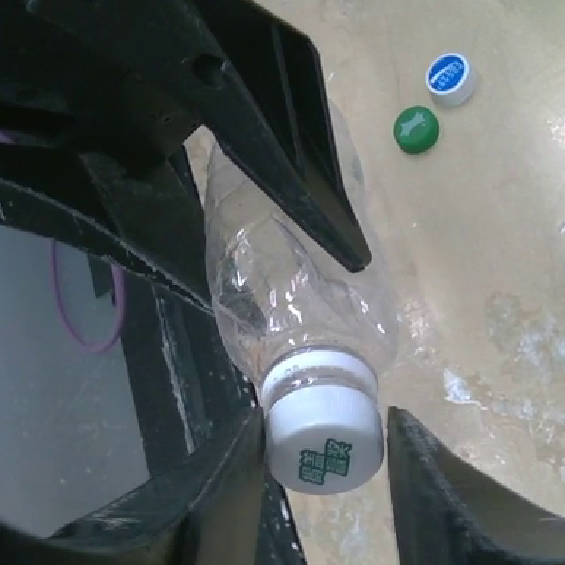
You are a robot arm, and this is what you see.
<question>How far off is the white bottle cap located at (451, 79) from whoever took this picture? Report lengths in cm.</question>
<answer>37.1</answer>
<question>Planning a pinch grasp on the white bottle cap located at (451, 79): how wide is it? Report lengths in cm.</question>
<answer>2.8</answer>
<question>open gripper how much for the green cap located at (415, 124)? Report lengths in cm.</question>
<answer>2.9</answer>
